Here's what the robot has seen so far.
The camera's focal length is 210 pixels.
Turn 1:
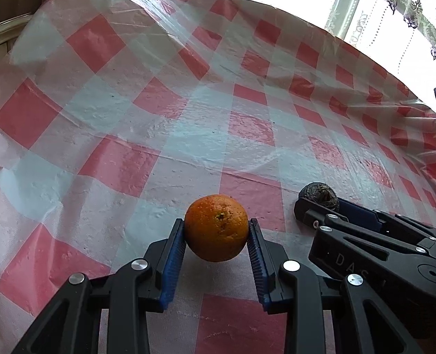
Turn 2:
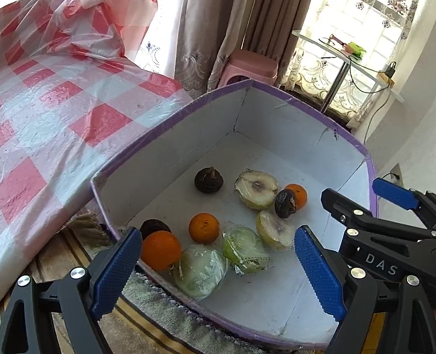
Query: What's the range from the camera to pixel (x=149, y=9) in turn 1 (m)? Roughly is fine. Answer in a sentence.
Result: The distance between the lens and pixel (x=149, y=9) in turn 1 is 0.22 meters.
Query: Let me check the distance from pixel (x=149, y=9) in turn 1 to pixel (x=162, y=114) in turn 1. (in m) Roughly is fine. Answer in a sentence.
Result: The actual distance between pixel (x=149, y=9) in turn 1 and pixel (x=162, y=114) in turn 1 is close to 0.17 meters.
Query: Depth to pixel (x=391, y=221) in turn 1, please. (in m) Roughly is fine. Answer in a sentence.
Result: The camera is separated from pixel (x=391, y=221) in turn 1 by 0.12 meters.
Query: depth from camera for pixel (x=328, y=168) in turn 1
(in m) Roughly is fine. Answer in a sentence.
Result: Pixel (x=328, y=168) in turn 1 has a depth from the camera of 0.24 meters.
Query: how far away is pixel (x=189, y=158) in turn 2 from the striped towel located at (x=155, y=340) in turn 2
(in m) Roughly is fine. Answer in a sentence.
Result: A straight line from the striped towel located at (x=155, y=340) in turn 2 to pixel (x=189, y=158) in turn 2 would be 0.25 meters long.
